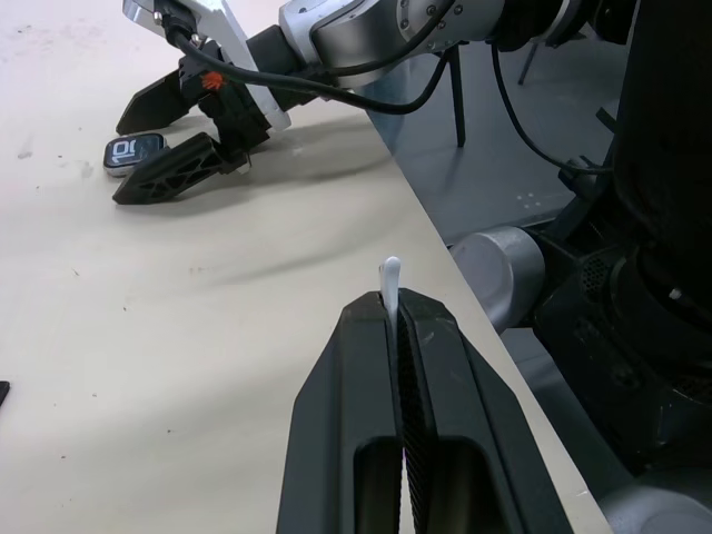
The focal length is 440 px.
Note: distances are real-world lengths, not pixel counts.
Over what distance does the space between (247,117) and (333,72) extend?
60mm

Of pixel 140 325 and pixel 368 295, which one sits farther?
pixel 140 325

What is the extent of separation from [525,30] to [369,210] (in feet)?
0.52

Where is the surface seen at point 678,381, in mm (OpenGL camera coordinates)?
(228, -81, -300)

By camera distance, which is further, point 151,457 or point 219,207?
point 219,207

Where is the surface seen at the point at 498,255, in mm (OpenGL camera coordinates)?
(149, 10, -443)

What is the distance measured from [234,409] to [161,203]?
15.6cm

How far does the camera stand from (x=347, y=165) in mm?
314

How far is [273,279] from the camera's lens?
24.6cm

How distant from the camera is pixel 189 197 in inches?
11.38

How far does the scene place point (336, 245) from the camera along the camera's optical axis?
10.40 inches

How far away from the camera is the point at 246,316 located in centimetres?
23.1

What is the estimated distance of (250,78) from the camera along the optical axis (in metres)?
0.22

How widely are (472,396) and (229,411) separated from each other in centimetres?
15.7

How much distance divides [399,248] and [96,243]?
18.4 centimetres

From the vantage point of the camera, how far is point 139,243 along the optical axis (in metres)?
0.26

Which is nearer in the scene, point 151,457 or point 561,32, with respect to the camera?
point 151,457

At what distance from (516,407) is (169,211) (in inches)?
10.39

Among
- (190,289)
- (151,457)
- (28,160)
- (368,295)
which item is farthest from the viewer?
(28,160)

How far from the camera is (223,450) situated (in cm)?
18.5

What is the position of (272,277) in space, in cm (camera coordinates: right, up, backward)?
(-4.6, -0.7, -24.7)

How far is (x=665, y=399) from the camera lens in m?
0.30

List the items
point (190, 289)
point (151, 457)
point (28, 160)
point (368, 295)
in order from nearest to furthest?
point (368, 295)
point (151, 457)
point (190, 289)
point (28, 160)
